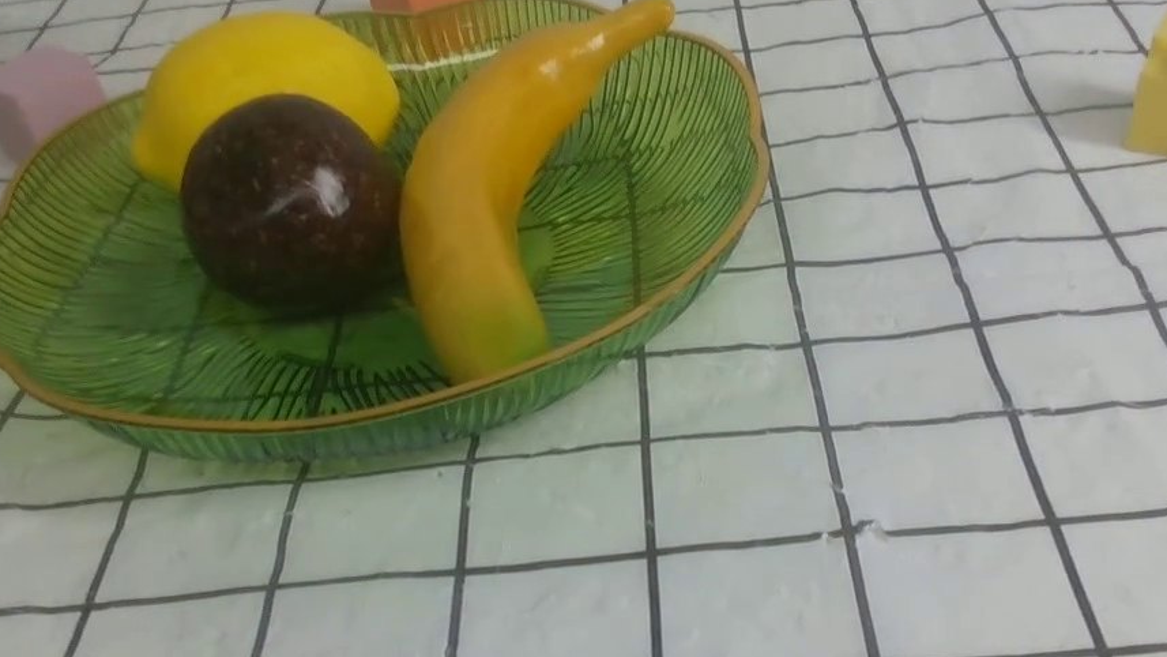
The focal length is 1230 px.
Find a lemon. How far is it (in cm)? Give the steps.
Position in the image: (255, 55)
Edge pixels: (142, 118), (385, 63)
Apparent span = √((385 − 142)² + (118 − 63)²) = 249 px
Real span ≈ 8.3 cm
Distance = focal length × real span ÷ apparent span = 1230 × 8.3 ÷ 249 = 41.0 cm
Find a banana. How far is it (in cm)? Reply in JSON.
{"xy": [490, 136], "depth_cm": 35.4}
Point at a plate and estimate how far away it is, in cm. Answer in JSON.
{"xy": [85, 303], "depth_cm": 41.2}
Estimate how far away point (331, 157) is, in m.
0.363
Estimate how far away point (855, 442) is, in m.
0.328
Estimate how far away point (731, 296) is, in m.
0.385
